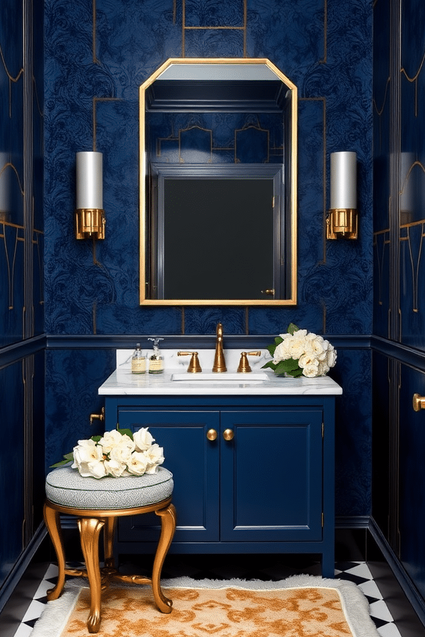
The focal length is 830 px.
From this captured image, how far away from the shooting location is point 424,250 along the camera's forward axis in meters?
2.62

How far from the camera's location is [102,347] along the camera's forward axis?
3655 mm

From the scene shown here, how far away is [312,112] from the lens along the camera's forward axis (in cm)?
366

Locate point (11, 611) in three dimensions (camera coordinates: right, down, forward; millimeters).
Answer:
(-655, 956, 2648)

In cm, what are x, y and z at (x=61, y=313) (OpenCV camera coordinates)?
(-67, -2, 365)

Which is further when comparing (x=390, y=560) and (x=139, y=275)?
(x=139, y=275)

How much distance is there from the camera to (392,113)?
3.14 m

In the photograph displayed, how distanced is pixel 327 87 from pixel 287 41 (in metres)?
0.26

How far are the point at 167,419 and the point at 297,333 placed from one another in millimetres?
675

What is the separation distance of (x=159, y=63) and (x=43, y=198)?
0.77 meters

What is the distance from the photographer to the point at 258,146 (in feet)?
11.9

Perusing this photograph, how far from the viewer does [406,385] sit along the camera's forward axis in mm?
2894

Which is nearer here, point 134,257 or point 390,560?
point 390,560

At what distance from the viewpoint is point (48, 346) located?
364cm

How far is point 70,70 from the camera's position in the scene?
3.64m

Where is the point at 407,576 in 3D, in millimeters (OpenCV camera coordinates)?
(654, 867, 2727)

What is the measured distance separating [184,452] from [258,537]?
446 mm

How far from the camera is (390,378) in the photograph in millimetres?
3187

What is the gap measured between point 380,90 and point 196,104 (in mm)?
780

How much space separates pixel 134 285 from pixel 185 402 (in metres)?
0.72
